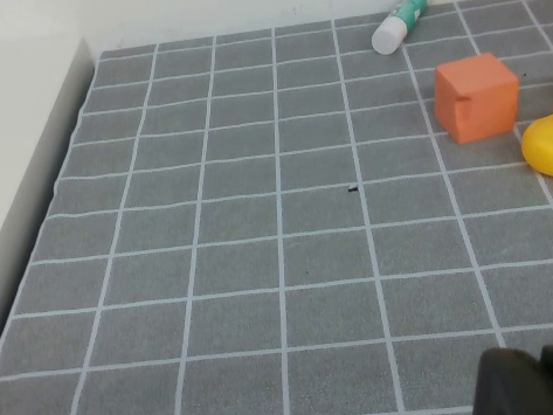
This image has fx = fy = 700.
[request] For a two-finger grasp, how wide is the orange cube? In centimetres, please. Format: JSON
[reply] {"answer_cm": 5.5}
[request] In this picture, how far from the camera is the orange cube? In centimetres, please. Format: JSON
[reply] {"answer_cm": 43.5}
